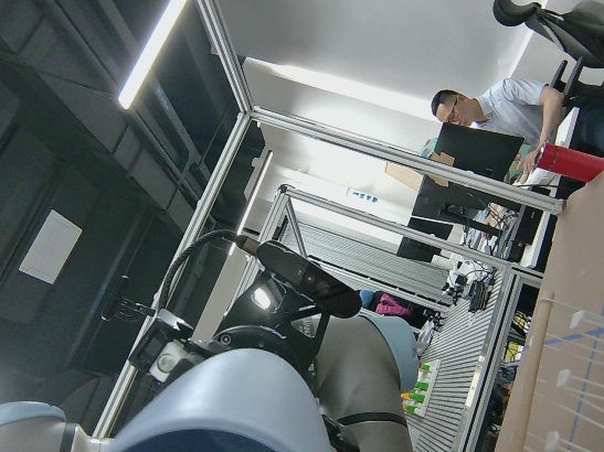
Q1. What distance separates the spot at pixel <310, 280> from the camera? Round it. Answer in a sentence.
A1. In this image, the depth of the spot at pixel <310, 280> is roughly 37 cm.

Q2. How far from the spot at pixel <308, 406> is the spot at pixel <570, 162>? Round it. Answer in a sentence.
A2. The spot at pixel <308, 406> lies at a distance from the spot at pixel <570, 162> of about 123 cm.

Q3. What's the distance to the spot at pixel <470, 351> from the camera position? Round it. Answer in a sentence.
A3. From where the picture was taken, the spot at pixel <470, 351> is about 196 cm away.

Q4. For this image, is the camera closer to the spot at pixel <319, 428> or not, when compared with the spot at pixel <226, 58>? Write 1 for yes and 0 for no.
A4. 1

